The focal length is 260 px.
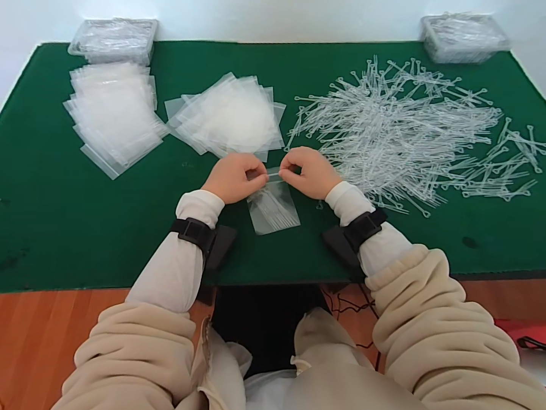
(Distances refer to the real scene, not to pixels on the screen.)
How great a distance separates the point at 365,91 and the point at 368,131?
0.121 m

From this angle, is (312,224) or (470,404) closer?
(470,404)

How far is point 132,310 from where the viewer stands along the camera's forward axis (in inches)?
12.52

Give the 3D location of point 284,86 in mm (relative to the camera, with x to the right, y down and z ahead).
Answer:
(27, -273, 604)

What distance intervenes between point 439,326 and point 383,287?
85 mm

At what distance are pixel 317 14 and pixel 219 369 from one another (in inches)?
30.52

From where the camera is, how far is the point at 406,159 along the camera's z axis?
1.675ft

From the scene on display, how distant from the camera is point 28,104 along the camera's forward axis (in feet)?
1.840

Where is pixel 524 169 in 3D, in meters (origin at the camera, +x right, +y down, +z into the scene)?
(0.494, -0.070, 0.514)

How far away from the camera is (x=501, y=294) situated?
3.629ft

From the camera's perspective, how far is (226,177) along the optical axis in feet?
1.397

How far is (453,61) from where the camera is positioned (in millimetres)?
623

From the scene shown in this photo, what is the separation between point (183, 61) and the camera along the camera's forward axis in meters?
0.838

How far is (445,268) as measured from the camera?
1.143 ft

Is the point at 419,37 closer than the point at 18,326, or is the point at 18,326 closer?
the point at 419,37

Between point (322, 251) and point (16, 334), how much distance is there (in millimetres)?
1261

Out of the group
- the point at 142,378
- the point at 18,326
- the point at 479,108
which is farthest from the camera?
the point at 18,326

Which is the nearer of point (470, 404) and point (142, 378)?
point (470, 404)

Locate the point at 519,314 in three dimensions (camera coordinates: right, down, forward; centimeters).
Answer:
(101.1, 44.9, 107.5)

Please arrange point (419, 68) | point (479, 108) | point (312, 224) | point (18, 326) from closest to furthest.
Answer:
point (312, 224) < point (479, 108) < point (419, 68) < point (18, 326)

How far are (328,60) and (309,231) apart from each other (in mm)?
431

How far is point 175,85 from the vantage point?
866mm

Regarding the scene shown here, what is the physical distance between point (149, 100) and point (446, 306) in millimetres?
620
